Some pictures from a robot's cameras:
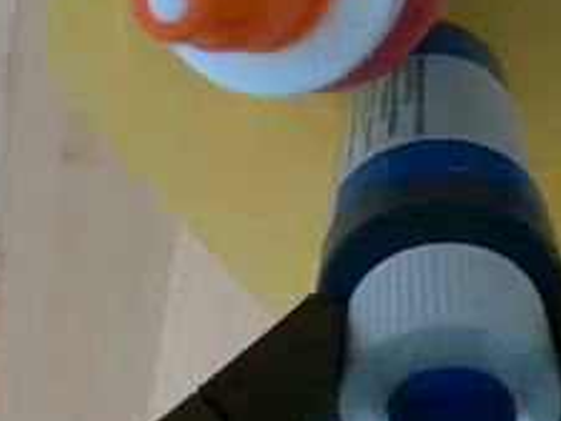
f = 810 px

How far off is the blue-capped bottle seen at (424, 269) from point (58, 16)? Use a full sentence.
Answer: Going straight from point (58, 16) to the blue-capped bottle seen at (424, 269) covers 5.3 in.
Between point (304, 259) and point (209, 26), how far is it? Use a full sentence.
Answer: Point (209, 26) and point (304, 259) sit about 5.1 in from each other.
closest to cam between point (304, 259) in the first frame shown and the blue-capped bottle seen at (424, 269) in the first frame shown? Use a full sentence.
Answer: Of point (304, 259) in the first frame shown and the blue-capped bottle seen at (424, 269) in the first frame shown, the shallower in depth is the blue-capped bottle seen at (424, 269) in the first frame shown.
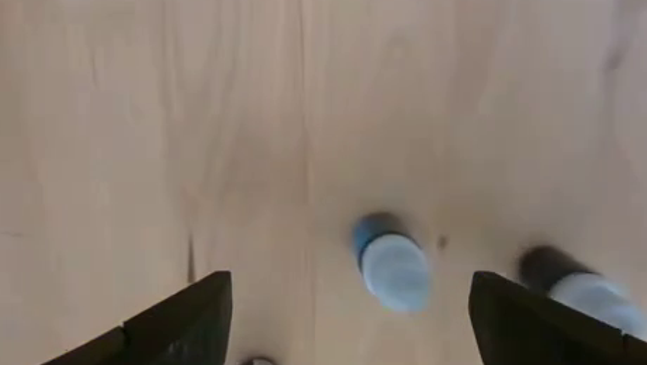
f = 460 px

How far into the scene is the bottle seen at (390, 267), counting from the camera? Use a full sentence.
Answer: The z-distance from the camera to the bottle seen at (390, 267) is 5.3 in.
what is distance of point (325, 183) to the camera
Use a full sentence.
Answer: Looking through the camera, point (325, 183) is about 6.1 in away.
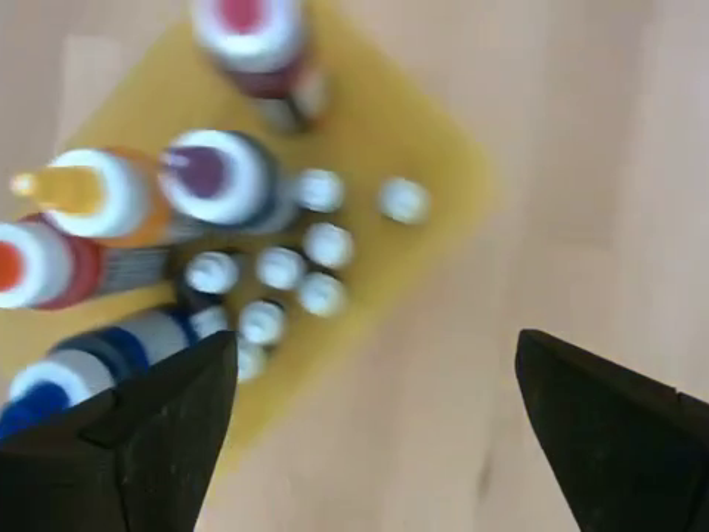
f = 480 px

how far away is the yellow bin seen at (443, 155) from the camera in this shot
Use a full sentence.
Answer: From the lens, the yellow bin seen at (443, 155) is about 9.0 in away.
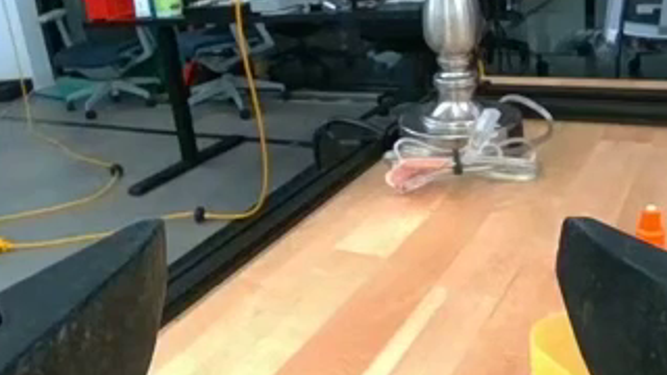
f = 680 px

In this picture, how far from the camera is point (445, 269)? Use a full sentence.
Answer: The z-distance from the camera to point (445, 269) is 19.6 in.
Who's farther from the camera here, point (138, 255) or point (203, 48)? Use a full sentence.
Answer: From the camera's viewpoint, the farther of point (138, 255) and point (203, 48) is point (203, 48).
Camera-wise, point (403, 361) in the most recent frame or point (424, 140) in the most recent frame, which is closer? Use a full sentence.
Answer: Between point (403, 361) in the most recent frame and point (424, 140) in the most recent frame, the one more in the foreground is point (403, 361) in the most recent frame.
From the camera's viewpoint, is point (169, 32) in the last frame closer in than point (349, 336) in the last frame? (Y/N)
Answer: N
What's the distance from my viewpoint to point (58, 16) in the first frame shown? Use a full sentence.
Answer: The range from the camera to point (58, 16) in the first frame shown is 7.8 in.
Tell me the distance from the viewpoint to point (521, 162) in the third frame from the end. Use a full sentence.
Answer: From the lens, point (521, 162) in the third frame from the end is about 6.2 in away.
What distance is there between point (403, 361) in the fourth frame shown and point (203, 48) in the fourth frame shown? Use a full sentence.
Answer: distance from point (403, 361) in the fourth frame shown to point (203, 48) in the fourth frame shown is roughly 117.4 in
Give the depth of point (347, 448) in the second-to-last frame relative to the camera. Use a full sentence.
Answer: The picture puts point (347, 448) in the second-to-last frame at a depth of 9.5 in.
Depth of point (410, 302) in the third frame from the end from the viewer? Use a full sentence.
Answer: Seen from the camera, point (410, 302) in the third frame from the end lies at a depth of 5.2 in.
